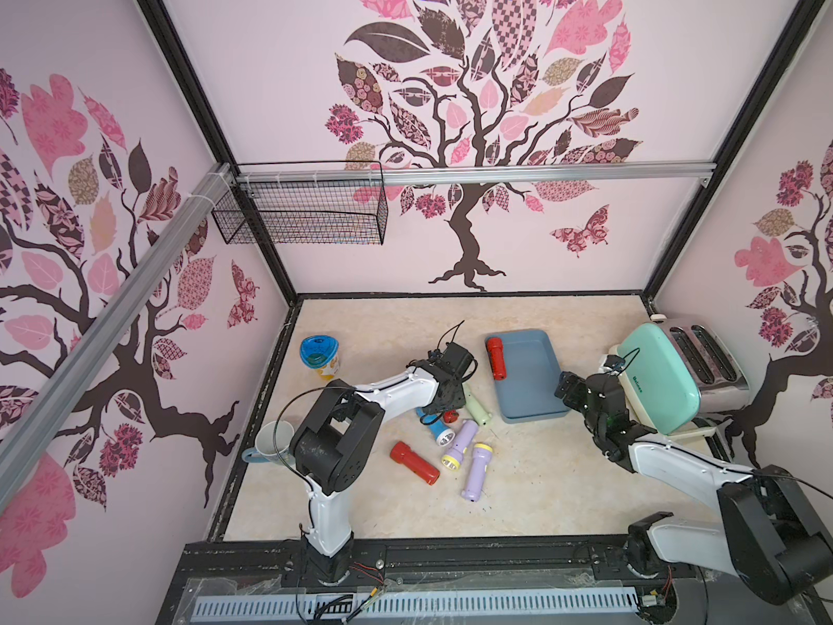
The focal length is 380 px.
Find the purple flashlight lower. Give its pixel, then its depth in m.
(483, 452), 0.864 m
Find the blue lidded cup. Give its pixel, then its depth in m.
(320, 353), 0.957 m
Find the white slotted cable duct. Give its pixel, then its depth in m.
(612, 597), 0.720 m
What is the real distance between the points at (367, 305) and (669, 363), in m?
0.861
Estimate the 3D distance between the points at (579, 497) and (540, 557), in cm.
15.5
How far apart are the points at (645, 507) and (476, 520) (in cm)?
37.1
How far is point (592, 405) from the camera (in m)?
0.712
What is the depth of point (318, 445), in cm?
50.7
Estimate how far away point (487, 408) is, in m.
0.971
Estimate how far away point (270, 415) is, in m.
0.971
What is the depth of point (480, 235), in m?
1.137
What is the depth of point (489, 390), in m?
1.010
